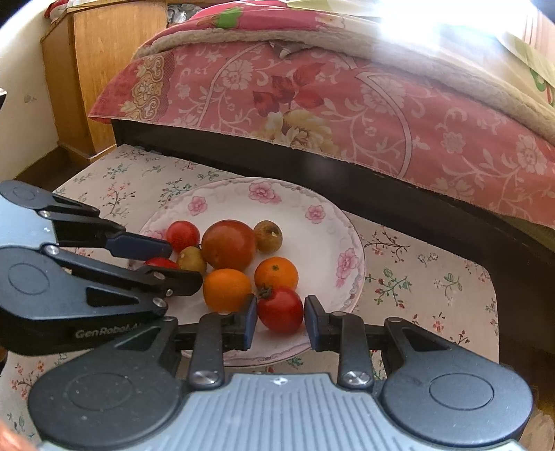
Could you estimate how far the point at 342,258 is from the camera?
197mm

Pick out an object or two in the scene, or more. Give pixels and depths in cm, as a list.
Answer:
- wooden cabinet (100, 69): 50.2 cm
- green stem (265, 292): 14.3 cm

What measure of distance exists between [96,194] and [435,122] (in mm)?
399

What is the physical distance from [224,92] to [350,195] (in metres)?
0.189

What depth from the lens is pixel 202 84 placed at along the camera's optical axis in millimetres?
274

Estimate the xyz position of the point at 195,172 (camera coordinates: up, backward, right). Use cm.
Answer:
(8.9, -31.9, -10.8)

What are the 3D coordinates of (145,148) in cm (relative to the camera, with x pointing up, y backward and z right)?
(15.2, -36.9, -22.0)

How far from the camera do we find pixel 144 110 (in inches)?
12.59

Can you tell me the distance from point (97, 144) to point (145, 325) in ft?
2.721

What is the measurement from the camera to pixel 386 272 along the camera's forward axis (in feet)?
0.698

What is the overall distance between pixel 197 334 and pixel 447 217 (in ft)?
0.813

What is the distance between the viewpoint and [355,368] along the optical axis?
62mm

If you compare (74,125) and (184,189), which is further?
(74,125)

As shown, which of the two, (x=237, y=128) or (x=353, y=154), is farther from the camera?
(x=237, y=128)

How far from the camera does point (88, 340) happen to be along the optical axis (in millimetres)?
72

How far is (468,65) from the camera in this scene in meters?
0.147

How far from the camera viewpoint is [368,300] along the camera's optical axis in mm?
196

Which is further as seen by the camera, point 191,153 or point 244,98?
point 191,153
